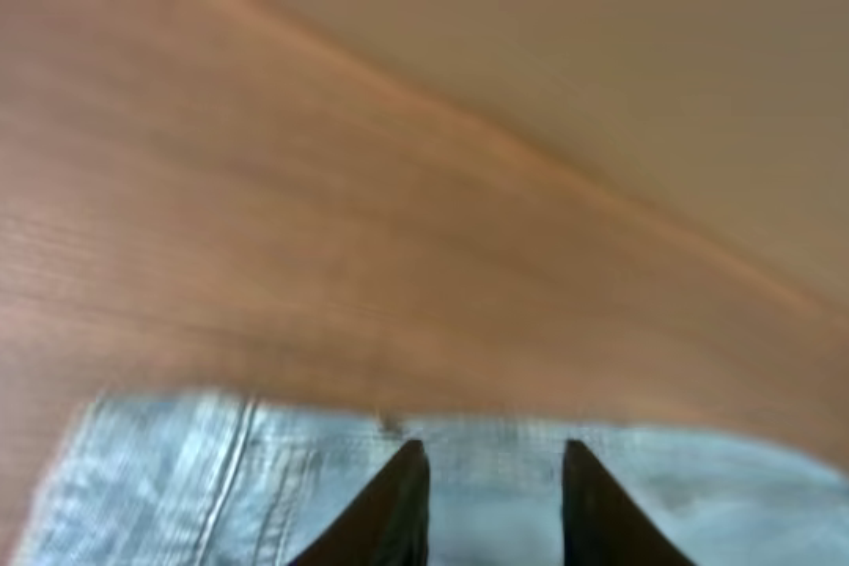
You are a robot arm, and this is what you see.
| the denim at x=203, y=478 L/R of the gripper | Left |
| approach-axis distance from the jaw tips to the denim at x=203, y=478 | 6.8cm |
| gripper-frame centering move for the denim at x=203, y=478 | 11.1cm left, 7.8cm down |
